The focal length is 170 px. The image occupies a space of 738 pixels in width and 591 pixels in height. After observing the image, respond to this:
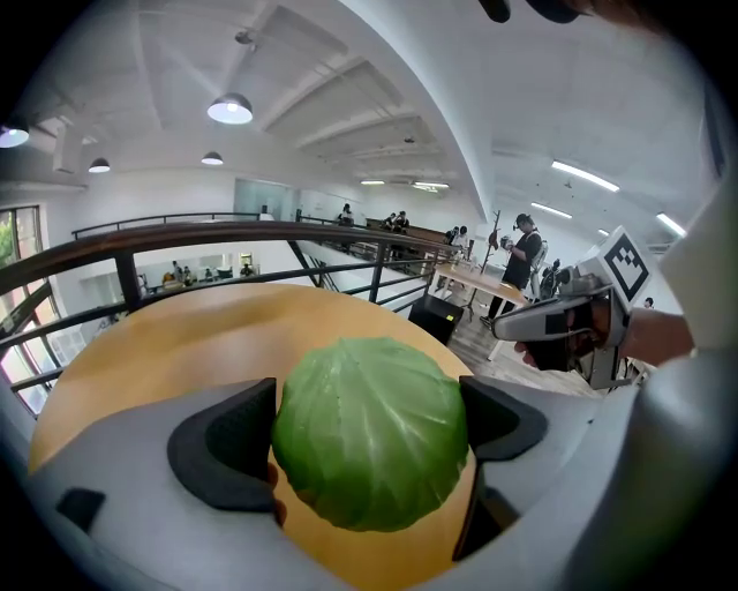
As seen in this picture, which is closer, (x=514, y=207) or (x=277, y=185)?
(x=514, y=207)

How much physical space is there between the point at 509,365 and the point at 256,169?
7.81m

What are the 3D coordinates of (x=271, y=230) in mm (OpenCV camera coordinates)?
(-409, -268, 642)

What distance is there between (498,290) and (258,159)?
23.267ft

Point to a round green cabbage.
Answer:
(369,433)

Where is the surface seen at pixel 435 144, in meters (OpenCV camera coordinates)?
(1.648, -3.797, 3.444)

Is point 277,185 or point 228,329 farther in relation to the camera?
point 277,185

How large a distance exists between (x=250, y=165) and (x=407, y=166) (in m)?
5.19

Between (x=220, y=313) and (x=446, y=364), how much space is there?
64.7cm

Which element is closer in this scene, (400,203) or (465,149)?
(465,149)

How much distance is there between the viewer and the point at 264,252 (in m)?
4.75

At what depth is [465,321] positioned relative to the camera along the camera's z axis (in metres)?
2.54

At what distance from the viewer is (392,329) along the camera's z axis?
51.8 cm

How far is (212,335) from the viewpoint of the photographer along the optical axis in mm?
333

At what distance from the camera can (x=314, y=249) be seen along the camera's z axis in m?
5.68

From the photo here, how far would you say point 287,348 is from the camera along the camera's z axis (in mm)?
367

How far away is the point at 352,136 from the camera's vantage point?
3.93m

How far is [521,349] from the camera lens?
170 millimetres
